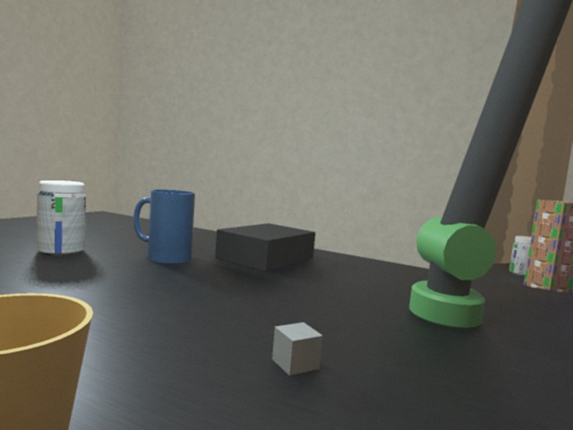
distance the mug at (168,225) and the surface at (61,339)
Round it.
0.45 m
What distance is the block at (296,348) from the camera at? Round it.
0.33 m
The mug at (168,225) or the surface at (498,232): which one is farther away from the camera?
The surface at (498,232)
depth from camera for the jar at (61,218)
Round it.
0.62 m
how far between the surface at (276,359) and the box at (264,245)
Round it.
0.31 m
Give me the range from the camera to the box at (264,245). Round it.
0.65 m
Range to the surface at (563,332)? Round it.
0.49 m
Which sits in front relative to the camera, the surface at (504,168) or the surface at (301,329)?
The surface at (301,329)
